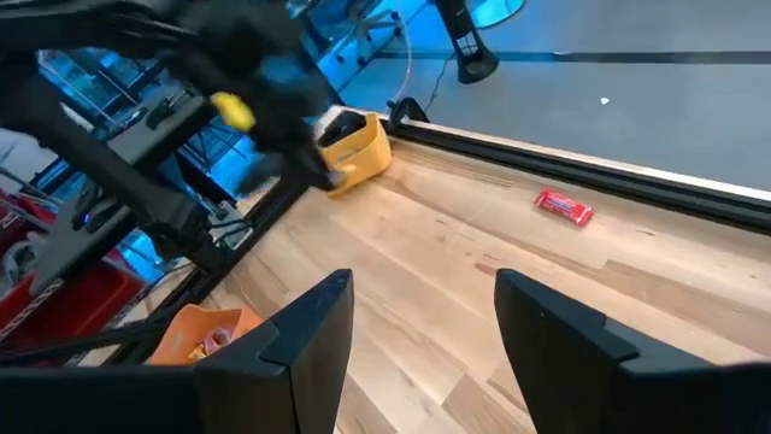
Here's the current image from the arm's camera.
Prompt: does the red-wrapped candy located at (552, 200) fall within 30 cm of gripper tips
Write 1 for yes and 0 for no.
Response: 0

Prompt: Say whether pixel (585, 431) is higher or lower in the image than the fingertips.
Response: lower

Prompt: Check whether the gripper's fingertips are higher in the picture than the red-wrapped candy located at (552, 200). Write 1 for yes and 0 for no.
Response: 0

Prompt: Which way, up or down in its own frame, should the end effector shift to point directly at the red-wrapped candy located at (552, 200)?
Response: down

